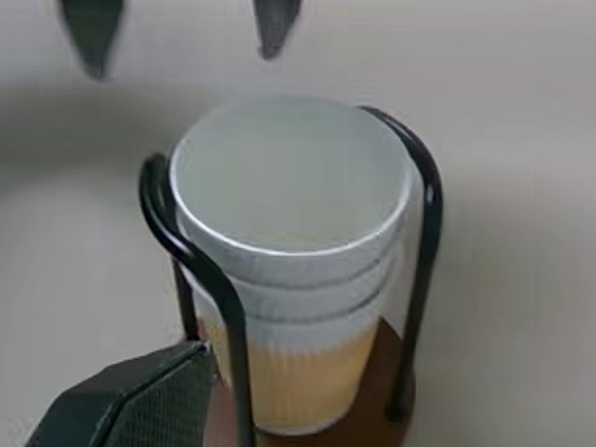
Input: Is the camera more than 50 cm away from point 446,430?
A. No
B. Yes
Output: A
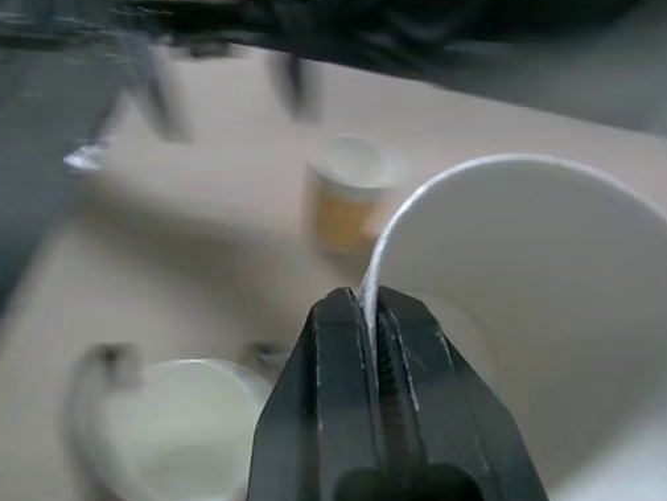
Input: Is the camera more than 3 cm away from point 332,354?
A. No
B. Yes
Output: B
